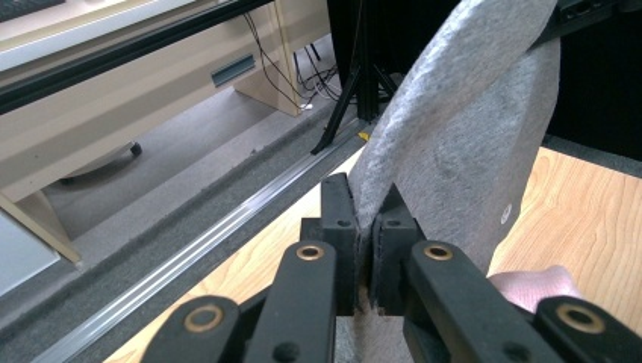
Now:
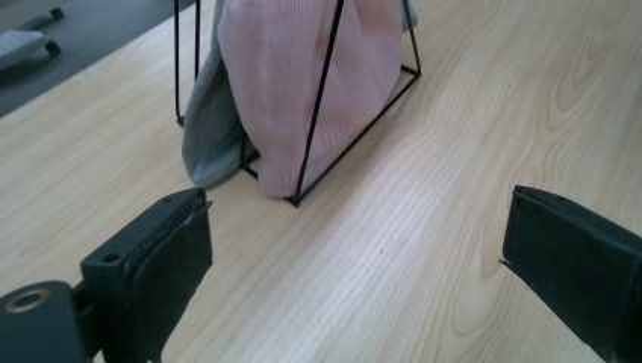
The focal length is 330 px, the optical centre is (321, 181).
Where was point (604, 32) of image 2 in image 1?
out of view
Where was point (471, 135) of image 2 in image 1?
out of view
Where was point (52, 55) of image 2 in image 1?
[134, 155]
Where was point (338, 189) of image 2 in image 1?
out of view
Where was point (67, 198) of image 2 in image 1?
out of view
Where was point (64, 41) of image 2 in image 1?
[144, 143]
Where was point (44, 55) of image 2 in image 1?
[129, 155]
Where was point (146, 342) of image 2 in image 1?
on the gripper
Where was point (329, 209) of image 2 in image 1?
out of view
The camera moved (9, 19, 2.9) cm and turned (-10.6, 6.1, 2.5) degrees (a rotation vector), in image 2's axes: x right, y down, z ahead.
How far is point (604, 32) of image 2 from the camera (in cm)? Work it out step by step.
Same point in image 1: out of view, so can't triangulate
Depth by eye ≈ 35.1 cm
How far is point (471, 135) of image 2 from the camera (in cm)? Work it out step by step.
Same point in image 1: out of view, so can't triangulate
Depth by eye ≈ 28.6 cm
